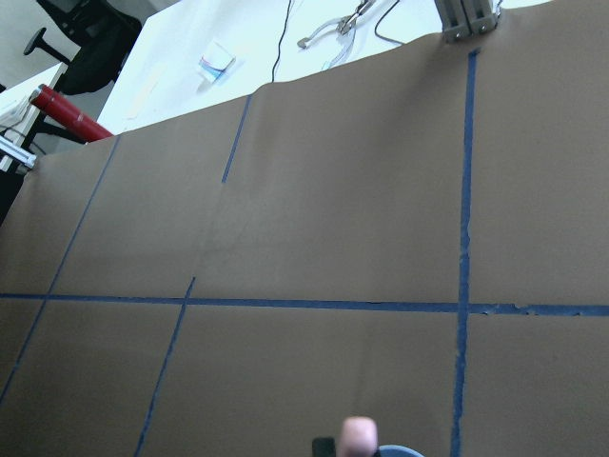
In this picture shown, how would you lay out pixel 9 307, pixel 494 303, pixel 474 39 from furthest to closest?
pixel 9 307 > pixel 474 39 > pixel 494 303

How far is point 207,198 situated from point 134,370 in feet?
0.949

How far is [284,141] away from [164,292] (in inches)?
11.97

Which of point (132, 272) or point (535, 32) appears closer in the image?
point (535, 32)

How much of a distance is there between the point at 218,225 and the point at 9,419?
1.635ft

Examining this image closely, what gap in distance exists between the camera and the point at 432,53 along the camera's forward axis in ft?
2.022

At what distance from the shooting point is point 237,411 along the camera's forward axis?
519 mm

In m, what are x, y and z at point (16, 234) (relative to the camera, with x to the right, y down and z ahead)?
(-0.716, 0.019, 1.087)

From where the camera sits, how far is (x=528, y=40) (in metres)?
0.540

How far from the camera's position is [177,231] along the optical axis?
0.743 m

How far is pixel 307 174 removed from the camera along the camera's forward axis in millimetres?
640

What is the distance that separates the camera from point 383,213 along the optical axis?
1.766 feet

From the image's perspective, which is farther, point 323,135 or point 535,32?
point 323,135

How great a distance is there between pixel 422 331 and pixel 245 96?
1.839 ft

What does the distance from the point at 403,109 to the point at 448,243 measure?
8.54 inches

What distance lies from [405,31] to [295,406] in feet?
2.244

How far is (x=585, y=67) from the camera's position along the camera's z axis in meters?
0.484

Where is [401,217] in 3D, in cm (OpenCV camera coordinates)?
(11.3, -1.1, 52.2)

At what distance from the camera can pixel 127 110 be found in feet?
4.327

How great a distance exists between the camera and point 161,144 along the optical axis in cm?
90.7

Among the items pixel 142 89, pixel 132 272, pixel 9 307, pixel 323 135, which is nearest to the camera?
pixel 323 135

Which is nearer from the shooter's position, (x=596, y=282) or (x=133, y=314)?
(x=596, y=282)

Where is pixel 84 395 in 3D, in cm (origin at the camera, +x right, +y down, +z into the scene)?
(-34.0, 25.9, 67.5)
